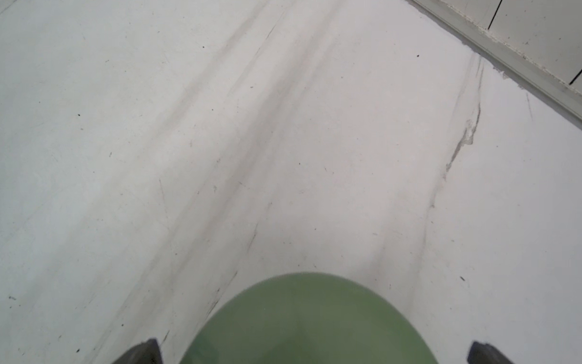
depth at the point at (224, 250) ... 19.3 centimeters.
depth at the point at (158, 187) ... 21.8 centimeters.
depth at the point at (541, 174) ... 18.1 centimeters.
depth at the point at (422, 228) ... 17.9 centimeters.
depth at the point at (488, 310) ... 15.7 centimeters.
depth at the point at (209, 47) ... 26.4 centimeters.
